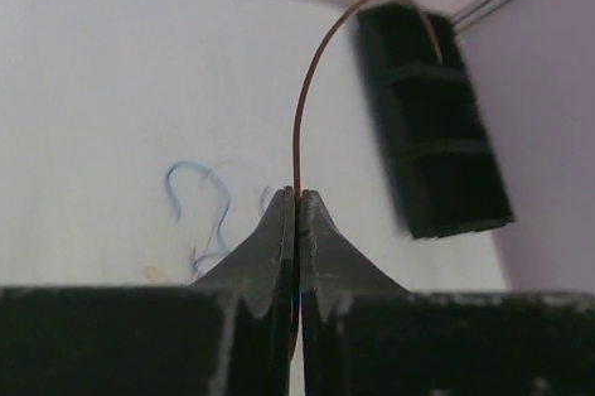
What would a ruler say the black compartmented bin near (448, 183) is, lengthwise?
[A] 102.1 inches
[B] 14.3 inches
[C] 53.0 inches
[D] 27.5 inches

B

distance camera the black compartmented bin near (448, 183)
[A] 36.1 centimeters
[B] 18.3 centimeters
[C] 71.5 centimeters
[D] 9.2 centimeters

C

